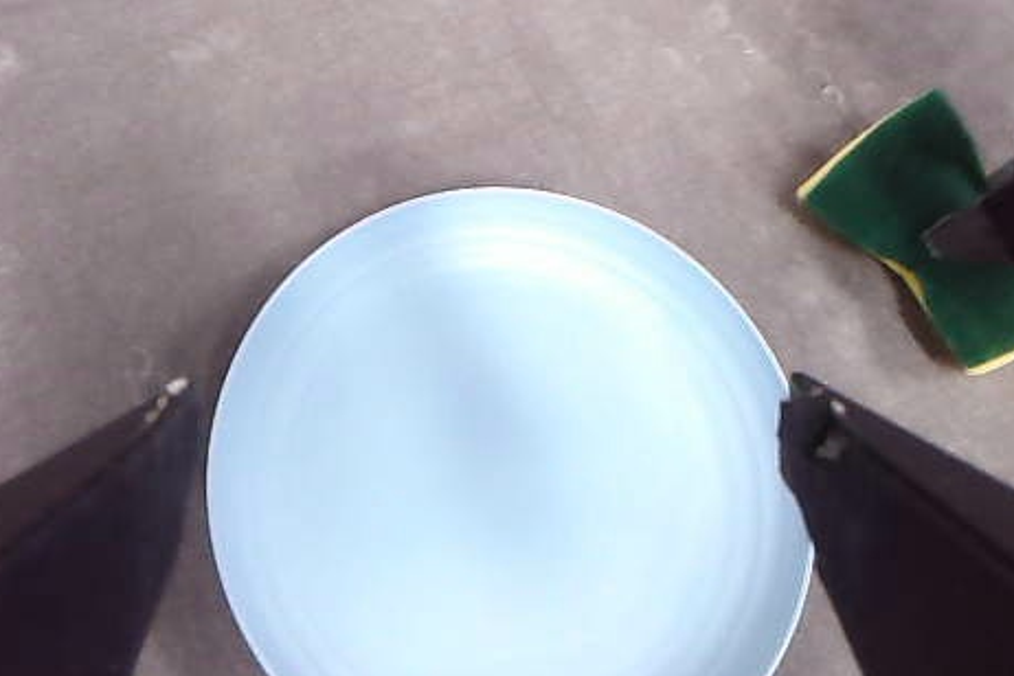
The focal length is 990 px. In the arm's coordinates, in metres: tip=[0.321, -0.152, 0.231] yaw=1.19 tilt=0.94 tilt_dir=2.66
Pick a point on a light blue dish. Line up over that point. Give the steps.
Light blue dish: at (503, 514)
Where the gripper would land: (397, 670)
Gap right in the image ≈ 0.034 m
Gap up in the image ≈ 0.050 m
Image right, in the arm's axes = (cos(yaw), sin(yaw)) = (cos(1.19), sin(1.19)) = (0.372, 0.928)
Image up, in the arm's axes = (-sin(yaw), cos(yaw)) = (-0.928, 0.372)
Move = gap right × image right + gap up × image up = 0.034 × (0.372, 0.928) + 0.050 × (-0.928, 0.372) = (-0.034, 0.050) m
Target = tip + move = (0.321, -0.152) + (-0.034, 0.050) = (0.287, -0.102) m
Distance to move = √((-0.034)² + 0.050²) = 0.060 m
Lined up already (within 0.02 m)? 0.060 ≥ 0.02, so no
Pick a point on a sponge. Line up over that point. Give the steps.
Sponge: at (911, 170)
Where the gripper would land: (397, 670)
Gap right in the image ≈ 0.201 m
Gap up in the image ≈ 0.190 m
Image right, in the arm's axes = (cos(yaw), sin(yaw)) = (cos(1.19), sin(1.19)) = (0.372, 0.928)
Image up, in the arm's axes = (-sin(yaw), cos(yaw)) = (-0.928, 0.372)
Move = gap right × image right + gap up × image up = 0.201 × (0.372, 0.928) + 0.190 × (-0.928, 0.372) = (-0.102, 0.257) m
Target = tip + move = (0.321, -0.152) + (-0.102, 0.257) = (0.219, 0.105) m
Distance to move = √((-0.102)² + 0.257²) = 0.277 m
Lined up already (within 0.02 m)? 0.277 ≥ 0.02, so no
